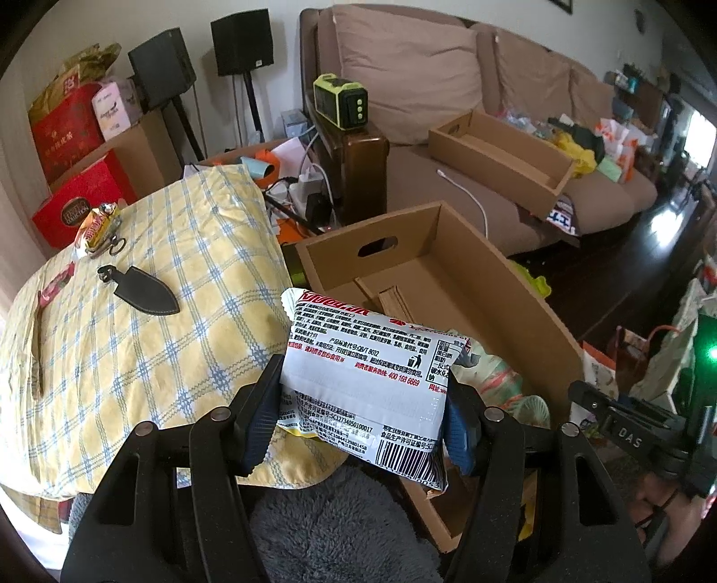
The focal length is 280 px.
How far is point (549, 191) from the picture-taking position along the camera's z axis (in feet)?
1.53

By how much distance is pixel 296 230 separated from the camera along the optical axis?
22.65 inches

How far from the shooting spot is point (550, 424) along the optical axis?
11.15 inches

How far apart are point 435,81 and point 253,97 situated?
1.993 ft

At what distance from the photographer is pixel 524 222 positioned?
0.55m

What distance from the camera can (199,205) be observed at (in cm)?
27.7

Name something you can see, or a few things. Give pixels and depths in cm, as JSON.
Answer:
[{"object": "black leather key pouch", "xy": [144, 292], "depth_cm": 19.4}, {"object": "open brown cardboard box", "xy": [516, 287], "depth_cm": 31.0}, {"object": "white plastic snack packet", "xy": [365, 386], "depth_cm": 9.3}, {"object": "yellow checked cloth", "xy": [148, 323], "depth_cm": 17.8}]

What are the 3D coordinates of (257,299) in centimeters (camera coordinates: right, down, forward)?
(-7.1, 0.7, 19.0)

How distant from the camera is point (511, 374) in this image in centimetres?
33.0

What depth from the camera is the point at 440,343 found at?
0.307ft

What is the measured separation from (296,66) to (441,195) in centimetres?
78.7

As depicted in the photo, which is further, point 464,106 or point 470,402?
point 464,106

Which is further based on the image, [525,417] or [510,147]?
[510,147]

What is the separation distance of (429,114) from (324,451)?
0.87 m

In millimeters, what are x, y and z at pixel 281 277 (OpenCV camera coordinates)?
(-65, -10, 237)

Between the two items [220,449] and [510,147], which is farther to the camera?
[510,147]

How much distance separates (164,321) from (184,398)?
7.5 centimetres

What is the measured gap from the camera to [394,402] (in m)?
0.09
